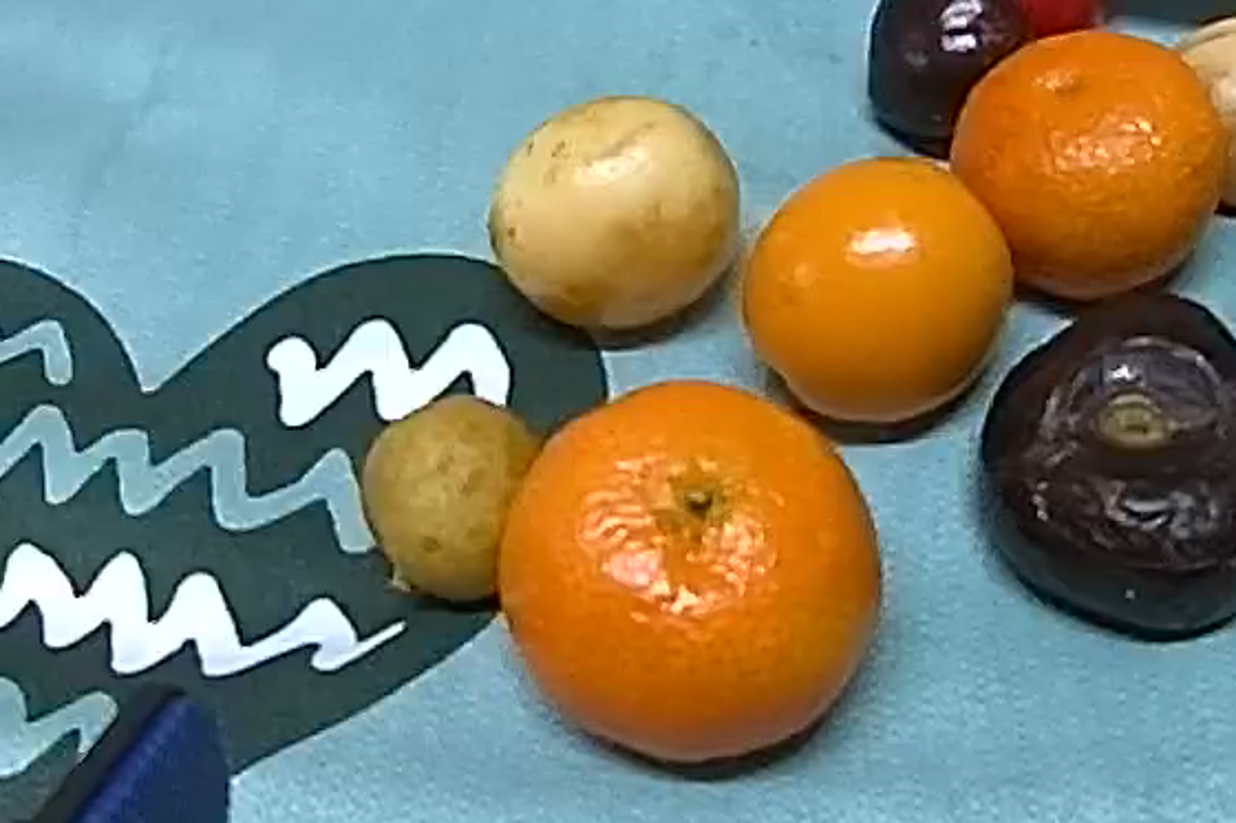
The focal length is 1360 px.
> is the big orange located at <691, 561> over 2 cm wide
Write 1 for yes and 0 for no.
1
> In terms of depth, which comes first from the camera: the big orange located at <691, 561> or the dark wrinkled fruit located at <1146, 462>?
The big orange
